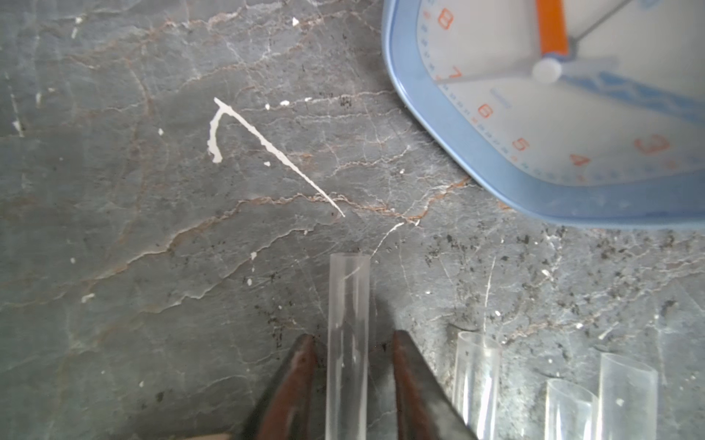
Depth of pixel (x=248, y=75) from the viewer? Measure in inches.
It's roughly 4 in from the lens.
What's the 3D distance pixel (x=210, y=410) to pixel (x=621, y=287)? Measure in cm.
About 18 cm.
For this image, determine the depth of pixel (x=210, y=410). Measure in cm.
I'd estimate 9 cm.
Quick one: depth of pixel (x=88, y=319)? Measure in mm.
It's 94 mm away.
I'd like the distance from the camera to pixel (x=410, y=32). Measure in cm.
8 cm, roughly.
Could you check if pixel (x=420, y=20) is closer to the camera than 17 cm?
yes
